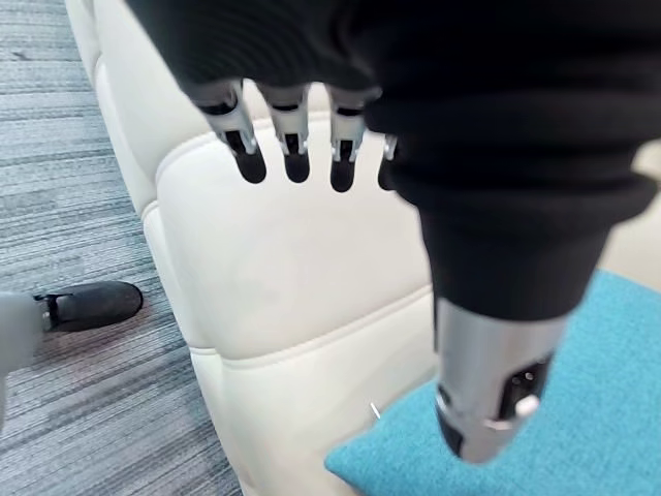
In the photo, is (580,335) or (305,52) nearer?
(305,52)

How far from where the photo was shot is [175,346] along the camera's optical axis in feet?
1.756

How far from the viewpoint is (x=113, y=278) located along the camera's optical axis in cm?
50.9

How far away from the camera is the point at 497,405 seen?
6.2cm

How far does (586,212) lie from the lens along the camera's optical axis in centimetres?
4.5

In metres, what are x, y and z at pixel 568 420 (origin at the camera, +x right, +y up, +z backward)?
(0.147, -0.104, -0.200)

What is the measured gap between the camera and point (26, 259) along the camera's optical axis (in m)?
0.461

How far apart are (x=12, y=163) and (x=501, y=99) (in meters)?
0.682

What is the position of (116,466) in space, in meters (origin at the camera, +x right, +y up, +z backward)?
(-0.338, -0.315, -0.472)

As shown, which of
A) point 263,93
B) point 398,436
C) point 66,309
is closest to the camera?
point 263,93

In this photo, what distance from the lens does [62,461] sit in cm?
44.5

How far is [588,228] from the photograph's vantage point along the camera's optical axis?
46mm

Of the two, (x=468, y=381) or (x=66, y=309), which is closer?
(x=468, y=381)

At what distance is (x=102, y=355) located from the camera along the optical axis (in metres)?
0.488

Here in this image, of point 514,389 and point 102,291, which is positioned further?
point 102,291

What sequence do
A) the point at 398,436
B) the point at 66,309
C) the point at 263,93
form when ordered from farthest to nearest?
the point at 66,309 > the point at 398,436 > the point at 263,93

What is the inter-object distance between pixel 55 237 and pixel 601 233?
647mm

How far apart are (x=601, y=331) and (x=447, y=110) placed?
1.015ft

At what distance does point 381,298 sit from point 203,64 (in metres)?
0.251

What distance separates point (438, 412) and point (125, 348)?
1.889ft

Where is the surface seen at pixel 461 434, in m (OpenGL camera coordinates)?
(0.028, -0.040, -0.071)

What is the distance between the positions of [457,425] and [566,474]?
170 millimetres

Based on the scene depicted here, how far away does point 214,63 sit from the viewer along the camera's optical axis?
0.067m
